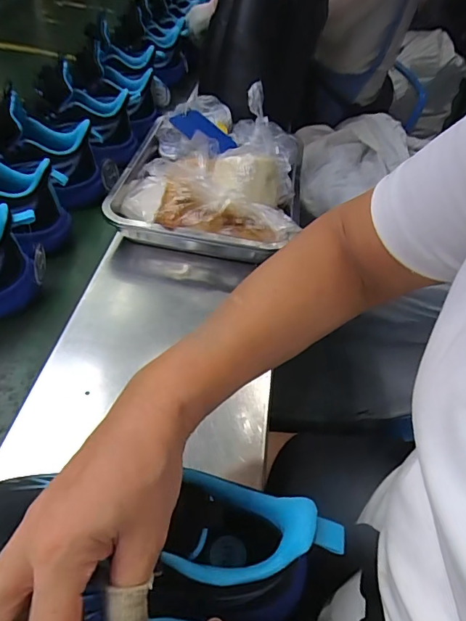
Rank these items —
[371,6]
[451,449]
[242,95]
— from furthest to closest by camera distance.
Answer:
[371,6] → [242,95] → [451,449]

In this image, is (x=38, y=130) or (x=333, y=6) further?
(x=333, y=6)

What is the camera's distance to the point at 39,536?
0.197m

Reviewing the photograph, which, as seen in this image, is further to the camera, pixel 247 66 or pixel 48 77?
pixel 247 66

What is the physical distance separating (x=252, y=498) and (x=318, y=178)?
804 mm

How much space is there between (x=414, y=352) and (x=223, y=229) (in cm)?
73.8

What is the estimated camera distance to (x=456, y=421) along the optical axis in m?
0.201

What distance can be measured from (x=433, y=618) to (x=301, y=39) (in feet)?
2.998

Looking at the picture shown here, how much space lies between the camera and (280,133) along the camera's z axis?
0.741m

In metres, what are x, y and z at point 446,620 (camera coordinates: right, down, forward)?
(0.104, 0.152, 0.218)

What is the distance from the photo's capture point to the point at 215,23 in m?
0.984

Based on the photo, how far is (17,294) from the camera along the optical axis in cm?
52.0

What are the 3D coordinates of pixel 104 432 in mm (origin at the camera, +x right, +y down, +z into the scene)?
(-67, 63, 232)

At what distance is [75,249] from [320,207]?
0.524 meters

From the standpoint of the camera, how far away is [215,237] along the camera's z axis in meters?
0.574

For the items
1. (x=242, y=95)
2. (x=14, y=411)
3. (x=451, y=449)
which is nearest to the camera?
(x=451, y=449)

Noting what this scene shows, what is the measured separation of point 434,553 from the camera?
9.40 inches

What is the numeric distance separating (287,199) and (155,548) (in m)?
0.542

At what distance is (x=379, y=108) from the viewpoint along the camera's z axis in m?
1.372

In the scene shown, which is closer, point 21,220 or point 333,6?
point 21,220

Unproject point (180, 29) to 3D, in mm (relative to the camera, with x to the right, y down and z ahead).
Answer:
(-130, -694, 1103)

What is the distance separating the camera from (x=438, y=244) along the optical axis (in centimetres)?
24.8
